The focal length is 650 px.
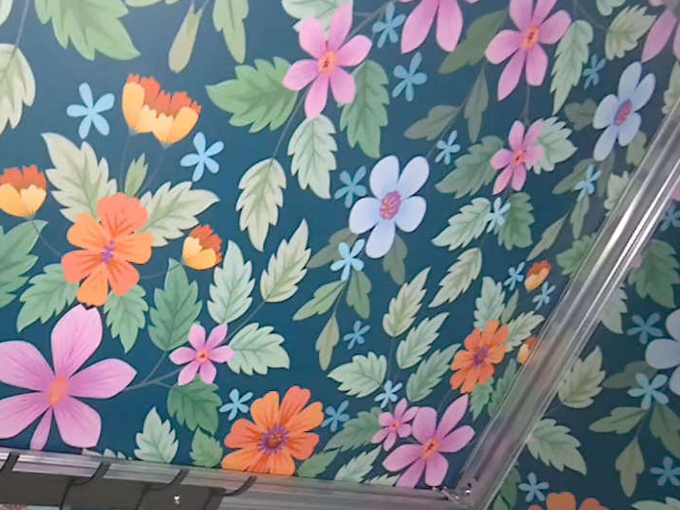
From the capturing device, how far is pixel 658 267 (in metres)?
0.83

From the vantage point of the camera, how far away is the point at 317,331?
628mm

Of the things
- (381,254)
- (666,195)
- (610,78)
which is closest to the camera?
(381,254)

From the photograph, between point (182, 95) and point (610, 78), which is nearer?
point (182, 95)

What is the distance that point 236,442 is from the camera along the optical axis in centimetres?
62.0

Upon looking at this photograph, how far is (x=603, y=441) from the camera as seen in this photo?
0.82 meters

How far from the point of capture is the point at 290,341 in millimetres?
613

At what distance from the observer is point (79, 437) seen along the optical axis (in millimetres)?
503

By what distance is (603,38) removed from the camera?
2.354ft

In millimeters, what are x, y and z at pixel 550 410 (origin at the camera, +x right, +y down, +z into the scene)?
(238, 182, 866)

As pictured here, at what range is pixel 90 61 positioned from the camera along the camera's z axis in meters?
0.41

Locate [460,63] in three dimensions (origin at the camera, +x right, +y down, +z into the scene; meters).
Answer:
(0.086, -0.143, 0.613)

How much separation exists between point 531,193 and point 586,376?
238 millimetres

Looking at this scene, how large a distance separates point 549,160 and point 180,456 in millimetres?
455

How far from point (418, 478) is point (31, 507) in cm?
48.9

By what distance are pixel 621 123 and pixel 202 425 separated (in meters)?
0.52

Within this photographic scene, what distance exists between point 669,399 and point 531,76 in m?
0.36

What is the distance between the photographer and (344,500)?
28.42 inches

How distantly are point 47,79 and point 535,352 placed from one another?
656 mm

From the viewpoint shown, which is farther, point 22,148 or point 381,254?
point 381,254

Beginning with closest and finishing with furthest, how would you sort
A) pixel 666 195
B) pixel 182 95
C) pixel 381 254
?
pixel 182 95, pixel 381 254, pixel 666 195

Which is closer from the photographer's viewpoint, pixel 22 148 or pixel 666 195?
pixel 22 148

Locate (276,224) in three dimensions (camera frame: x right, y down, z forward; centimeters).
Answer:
(-5.8, -2.3, 55.1)
